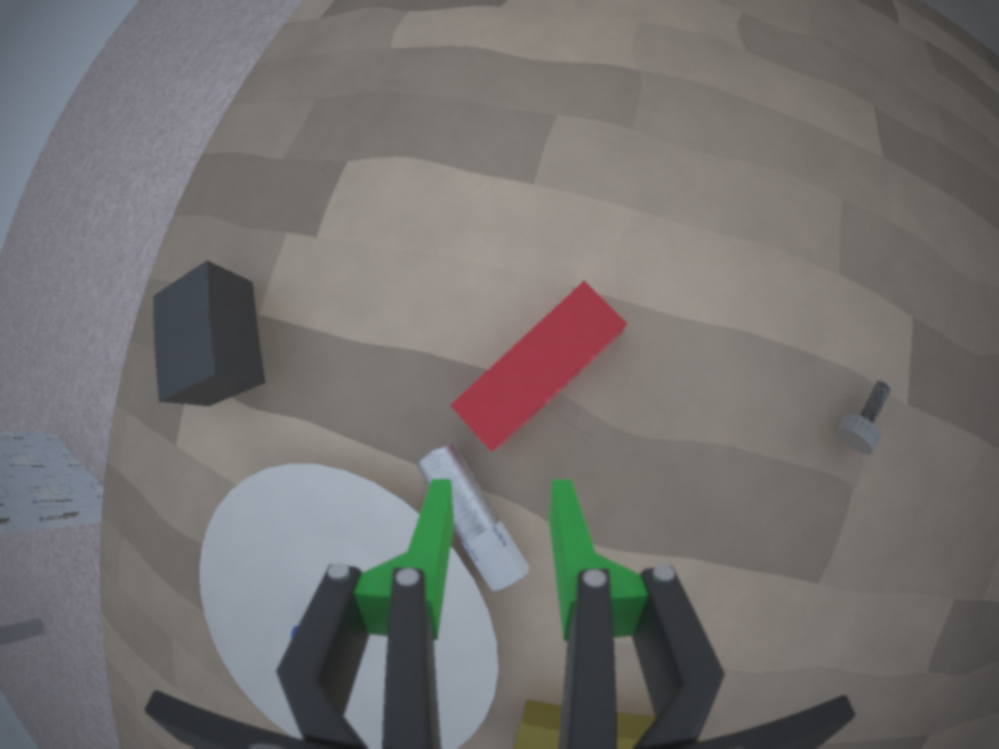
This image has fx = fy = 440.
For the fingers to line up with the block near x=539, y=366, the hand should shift 0.016 m right.
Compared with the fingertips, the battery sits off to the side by 0.011 m left.
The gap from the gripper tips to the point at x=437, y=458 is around 0.077 m.
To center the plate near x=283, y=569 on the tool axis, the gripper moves 0.127 m left and 0.108 m down.
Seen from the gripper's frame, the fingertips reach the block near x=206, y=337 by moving 0.157 m left, 0.022 m up and 0.090 m forward.
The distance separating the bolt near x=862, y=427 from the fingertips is 0.178 m.
